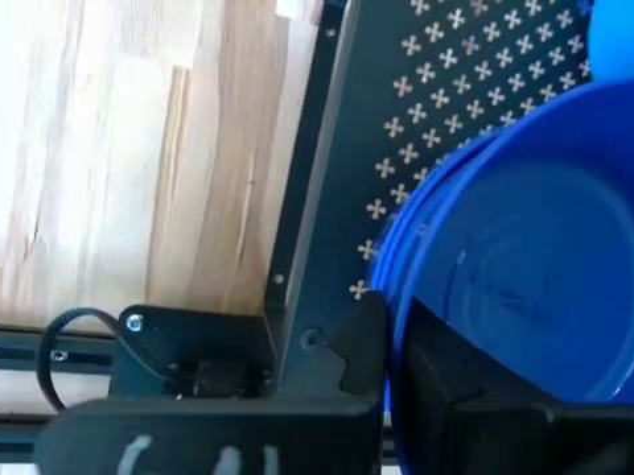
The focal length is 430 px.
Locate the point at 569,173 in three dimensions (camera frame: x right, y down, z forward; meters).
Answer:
(0.077, -0.020, 0.124)

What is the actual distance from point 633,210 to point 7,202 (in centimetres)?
31.6

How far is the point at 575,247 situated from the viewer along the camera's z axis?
13.1 cm

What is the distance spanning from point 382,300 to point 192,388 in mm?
179

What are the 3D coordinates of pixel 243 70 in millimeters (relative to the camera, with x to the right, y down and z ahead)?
(-48, -110, 287)

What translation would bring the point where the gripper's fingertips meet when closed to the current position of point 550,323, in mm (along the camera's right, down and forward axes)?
(57, 8, 25)

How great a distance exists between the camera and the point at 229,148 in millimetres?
288

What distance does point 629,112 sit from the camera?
0.10 m

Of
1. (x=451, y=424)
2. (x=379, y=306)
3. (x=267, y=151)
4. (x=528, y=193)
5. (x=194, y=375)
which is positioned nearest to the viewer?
(x=451, y=424)

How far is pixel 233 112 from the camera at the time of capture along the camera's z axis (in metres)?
0.29

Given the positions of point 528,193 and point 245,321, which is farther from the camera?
point 245,321

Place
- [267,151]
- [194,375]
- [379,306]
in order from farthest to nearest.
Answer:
[267,151] > [194,375] > [379,306]

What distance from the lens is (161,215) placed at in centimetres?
28.3

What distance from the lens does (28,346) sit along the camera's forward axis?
0.27m

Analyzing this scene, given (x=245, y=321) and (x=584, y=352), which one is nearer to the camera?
(x=584, y=352)

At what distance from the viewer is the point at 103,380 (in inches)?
10.75

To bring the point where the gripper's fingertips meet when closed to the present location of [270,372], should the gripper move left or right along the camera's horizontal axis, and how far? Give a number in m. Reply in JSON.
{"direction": "left", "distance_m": 0.049}

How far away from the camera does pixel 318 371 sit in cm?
6.5

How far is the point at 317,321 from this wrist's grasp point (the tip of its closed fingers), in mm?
106

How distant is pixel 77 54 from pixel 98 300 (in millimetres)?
150

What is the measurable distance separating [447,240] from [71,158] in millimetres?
243

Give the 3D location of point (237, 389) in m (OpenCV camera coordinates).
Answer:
(-0.042, 0.082, 0.232)

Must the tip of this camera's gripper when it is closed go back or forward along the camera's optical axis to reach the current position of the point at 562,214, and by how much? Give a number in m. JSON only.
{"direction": "forward", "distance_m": 0.020}

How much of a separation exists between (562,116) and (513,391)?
7.6 cm

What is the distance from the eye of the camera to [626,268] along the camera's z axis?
133mm

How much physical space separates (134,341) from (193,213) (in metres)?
0.09
